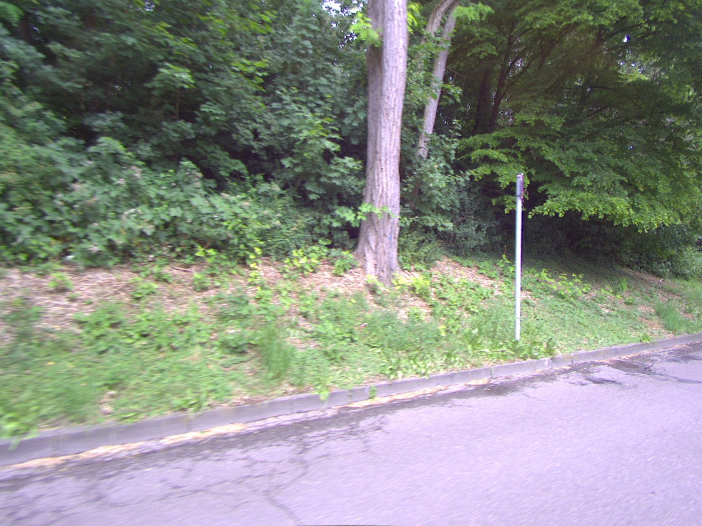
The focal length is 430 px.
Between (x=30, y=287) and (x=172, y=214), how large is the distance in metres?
2.19

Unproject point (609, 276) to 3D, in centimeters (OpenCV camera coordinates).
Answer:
(839, 42, 1404)

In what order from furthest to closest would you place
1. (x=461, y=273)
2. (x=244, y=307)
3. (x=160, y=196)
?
(x=461, y=273), (x=160, y=196), (x=244, y=307)

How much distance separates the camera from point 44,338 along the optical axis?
441 cm

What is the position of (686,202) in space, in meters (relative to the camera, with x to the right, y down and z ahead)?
(10.97, -1.89, 14.17)

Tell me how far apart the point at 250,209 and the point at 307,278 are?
149 centimetres

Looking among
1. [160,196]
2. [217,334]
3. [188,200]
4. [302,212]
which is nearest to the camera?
[217,334]

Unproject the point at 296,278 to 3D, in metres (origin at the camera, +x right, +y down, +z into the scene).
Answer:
(-0.89, 0.24, 7.00)

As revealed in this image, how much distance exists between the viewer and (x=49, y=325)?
451cm

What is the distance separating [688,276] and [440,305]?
54.8ft

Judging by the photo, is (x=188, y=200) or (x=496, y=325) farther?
(x=496, y=325)

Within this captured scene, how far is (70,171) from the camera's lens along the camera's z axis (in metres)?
5.94

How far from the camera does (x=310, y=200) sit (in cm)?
793

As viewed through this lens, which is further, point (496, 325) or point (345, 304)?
point (496, 325)

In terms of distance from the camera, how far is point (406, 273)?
7.89 m

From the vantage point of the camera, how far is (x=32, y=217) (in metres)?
5.86

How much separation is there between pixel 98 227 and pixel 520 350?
21.0 feet

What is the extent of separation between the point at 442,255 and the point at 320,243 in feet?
13.3

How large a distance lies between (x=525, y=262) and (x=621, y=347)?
479cm

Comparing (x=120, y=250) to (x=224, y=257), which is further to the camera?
(x=224, y=257)

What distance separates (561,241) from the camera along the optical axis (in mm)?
15862

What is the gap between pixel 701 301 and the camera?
13931 millimetres

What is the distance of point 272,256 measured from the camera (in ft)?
24.2
